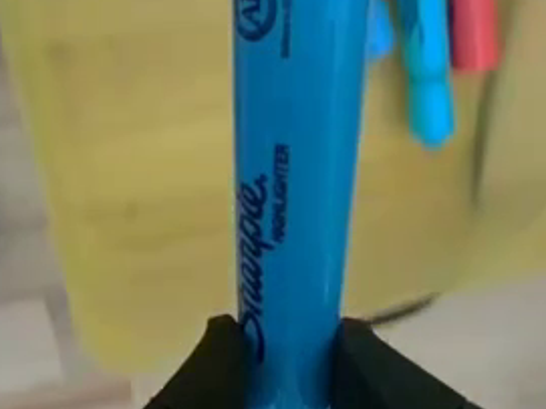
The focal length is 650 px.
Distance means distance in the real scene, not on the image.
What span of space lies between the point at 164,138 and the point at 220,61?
3.5 cm

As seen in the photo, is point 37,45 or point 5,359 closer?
point 37,45

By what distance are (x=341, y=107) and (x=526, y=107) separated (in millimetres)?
237

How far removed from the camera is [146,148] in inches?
9.47

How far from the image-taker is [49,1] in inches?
8.25

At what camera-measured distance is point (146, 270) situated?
26.2 centimetres

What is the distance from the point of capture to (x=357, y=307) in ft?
1.006

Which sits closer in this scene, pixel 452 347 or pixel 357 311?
pixel 357 311

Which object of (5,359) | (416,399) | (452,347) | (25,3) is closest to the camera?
(416,399)

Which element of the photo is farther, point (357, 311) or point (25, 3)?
point (357, 311)

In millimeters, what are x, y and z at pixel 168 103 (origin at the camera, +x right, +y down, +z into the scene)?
(-38, -36, 236)

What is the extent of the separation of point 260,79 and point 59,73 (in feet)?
0.530

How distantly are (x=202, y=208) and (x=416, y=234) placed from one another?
0.335 feet

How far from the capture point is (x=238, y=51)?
79mm

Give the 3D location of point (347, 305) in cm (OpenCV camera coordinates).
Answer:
(3.4, 4.7, 30.4)

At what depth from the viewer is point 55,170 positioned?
9.20 inches

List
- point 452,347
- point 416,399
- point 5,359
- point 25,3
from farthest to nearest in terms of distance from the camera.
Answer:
point 452,347 → point 5,359 → point 25,3 → point 416,399

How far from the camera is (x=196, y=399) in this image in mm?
74

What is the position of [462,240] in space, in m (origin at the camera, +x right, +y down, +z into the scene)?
(0.088, 0.017, 0.311)

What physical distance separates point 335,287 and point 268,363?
15 millimetres

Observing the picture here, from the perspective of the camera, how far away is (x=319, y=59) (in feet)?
0.250

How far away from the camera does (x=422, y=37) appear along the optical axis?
0.243 m

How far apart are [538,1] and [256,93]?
0.757ft
